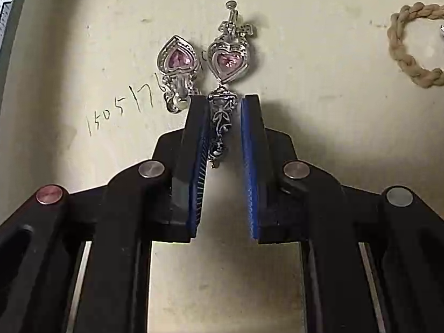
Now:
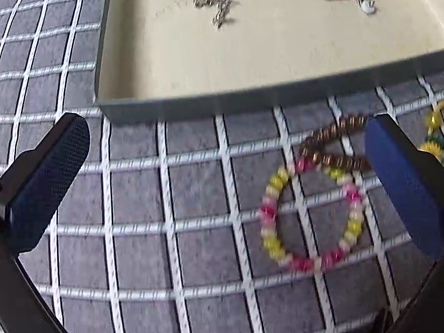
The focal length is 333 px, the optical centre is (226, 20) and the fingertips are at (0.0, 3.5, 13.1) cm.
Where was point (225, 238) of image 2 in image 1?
out of view
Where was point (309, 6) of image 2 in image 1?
[393, 105]
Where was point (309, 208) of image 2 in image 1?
out of view
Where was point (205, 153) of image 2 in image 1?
out of view
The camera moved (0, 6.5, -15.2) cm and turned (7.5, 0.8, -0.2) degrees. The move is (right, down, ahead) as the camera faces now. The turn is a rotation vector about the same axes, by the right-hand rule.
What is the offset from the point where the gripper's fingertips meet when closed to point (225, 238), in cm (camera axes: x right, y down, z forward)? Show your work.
Match in image 1: out of view, so can't triangulate
Depth ≈ 16.2 cm
Right of the camera ≈ -0.1 cm
Down from the camera ≈ 12.5 cm
From the fingertips = (right, down, depth) − fingertips = (-0.1, 12.5, 16.2) − (0.0, 3.5, 13.1) = (-0.1, 9.0, 3.1) cm
Between the fingers? no
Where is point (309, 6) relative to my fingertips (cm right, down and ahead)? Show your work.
Match in image 1: (393, 105)
Lens distortion: large, but it has little effect on this depth
Without the rotation = (393, 105) rotated by (-7.5, -0.8, 0.2) degrees = (394, 153)
Parallax in y = 153 − 6 = 147 px
Pixels from centre = 153 − 20 = 133 px
Depth = (focal length × move down − pixels from centre × move ahead) ÷ parallax = (333 × 6.5 − 133 × (-15.2)) ÷ 147 = (2164.5 − (-2021.6)) ÷ 147 = 4186.1 ÷ 147 = 28.5 cm
Right of the camera = (x − centre x) × depth ÷ focal length = (309 − 226) × 28.5 ÷ 333 = 7.1 cm
Down from the camera = (y − centre y) × depth ÷ focal length = (6 − 20) × 28.5 ÷ 333 = -1.2 cm
From the fingertips = (right, down, depth) − fingertips = (7.1, -1.2, 28.5) − (0.0, 3.5, 13.1) = (7.1, -4.7, 15.4) cm
Between the fingers? no
